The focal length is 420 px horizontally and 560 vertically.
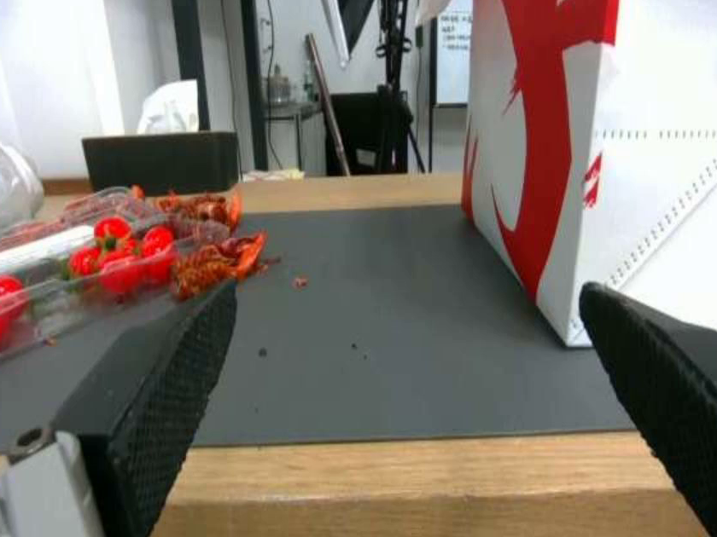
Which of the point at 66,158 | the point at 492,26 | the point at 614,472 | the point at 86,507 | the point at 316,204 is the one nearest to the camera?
the point at 86,507

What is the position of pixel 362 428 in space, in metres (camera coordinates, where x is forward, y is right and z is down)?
(0.216, 0.002, 0.063)

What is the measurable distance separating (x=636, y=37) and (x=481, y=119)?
177mm

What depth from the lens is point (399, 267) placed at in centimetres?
39.0

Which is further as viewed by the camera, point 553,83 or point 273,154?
point 273,154

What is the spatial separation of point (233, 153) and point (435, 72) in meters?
1.979

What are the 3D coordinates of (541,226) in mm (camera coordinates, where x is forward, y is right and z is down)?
(276, 125, -22)

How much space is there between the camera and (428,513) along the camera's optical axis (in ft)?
0.594

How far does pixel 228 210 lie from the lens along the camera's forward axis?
506mm

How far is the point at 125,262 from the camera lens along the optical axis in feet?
1.101

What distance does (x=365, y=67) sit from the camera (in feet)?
8.963

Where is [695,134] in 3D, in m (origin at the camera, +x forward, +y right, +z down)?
(0.220, 0.187, -0.056)

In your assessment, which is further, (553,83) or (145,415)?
(553,83)

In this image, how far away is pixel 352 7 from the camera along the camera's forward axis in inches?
50.93

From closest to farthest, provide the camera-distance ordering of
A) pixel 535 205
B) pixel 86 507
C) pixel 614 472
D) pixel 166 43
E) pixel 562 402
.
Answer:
pixel 86 507, pixel 614 472, pixel 562 402, pixel 535 205, pixel 166 43

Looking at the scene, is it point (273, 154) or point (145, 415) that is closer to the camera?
point (145, 415)

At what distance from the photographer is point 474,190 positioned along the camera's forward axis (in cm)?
43.5

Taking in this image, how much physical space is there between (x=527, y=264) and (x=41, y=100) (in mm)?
872

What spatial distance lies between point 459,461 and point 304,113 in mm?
2116

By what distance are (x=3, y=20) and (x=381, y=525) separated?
0.966 meters

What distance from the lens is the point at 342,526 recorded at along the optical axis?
0.186m

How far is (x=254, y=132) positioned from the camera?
1392 mm

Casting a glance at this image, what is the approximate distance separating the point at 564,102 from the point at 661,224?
0.254 feet
